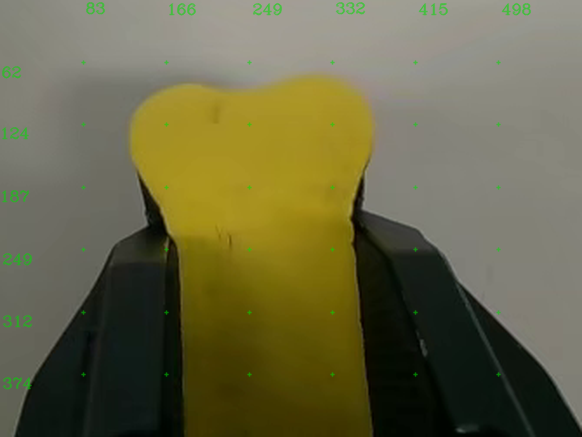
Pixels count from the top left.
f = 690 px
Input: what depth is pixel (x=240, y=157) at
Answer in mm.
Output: 93
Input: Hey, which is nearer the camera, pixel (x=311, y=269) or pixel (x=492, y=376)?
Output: pixel (x=492, y=376)
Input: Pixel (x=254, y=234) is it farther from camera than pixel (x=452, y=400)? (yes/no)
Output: Yes
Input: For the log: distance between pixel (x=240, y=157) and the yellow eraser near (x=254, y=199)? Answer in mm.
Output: 7
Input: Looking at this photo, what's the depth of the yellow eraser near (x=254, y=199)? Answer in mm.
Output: 90
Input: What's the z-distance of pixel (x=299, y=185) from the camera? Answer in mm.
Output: 92
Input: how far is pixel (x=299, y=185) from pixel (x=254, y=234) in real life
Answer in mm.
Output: 9
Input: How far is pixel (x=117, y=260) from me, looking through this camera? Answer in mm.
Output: 78
